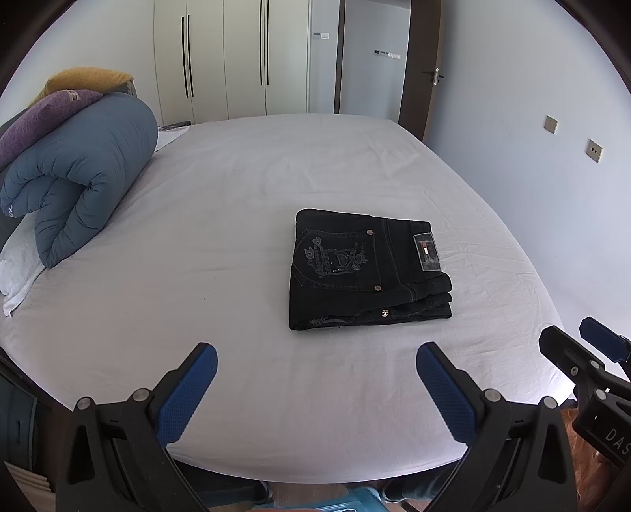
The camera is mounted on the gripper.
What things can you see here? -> I can see folded black pants, a bed with a white sheet, a rolled blue-grey quilt, purple and yellow cushions or pillows, pale wardrobes, an open door, wall plates and black gripper arms with blue pads.
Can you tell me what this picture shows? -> It shows a pair of folded black pants lying on a white-sheeted bed, with black, blue-padded grippers reaching in from the bottom and right edges.
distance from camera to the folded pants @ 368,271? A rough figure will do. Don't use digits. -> thirty-nine centimetres
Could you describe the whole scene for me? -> This is a bedroom seen through a wide-angle lens, with a large bed covered in a white sheet and a folded pair of black pants lying on it. A rolled blue-grey quilt and some purple and yellow bedding are piled on the left, while pale wardrobes and an open brown door stand at the back. Black gripper parts with blue pads show along the bottom and at the right edge.
